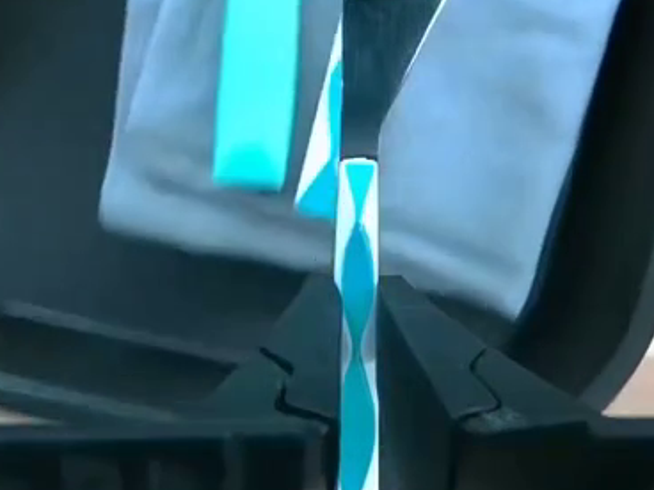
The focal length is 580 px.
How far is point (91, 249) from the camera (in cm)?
17.0
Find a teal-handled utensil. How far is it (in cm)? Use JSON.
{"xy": [262, 36], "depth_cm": 14.6}
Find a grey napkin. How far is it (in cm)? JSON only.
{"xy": [494, 103], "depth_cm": 14.8}
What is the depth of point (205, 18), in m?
0.15
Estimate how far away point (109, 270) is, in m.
0.17
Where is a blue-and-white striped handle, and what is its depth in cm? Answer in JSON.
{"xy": [356, 247], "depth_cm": 10.2}
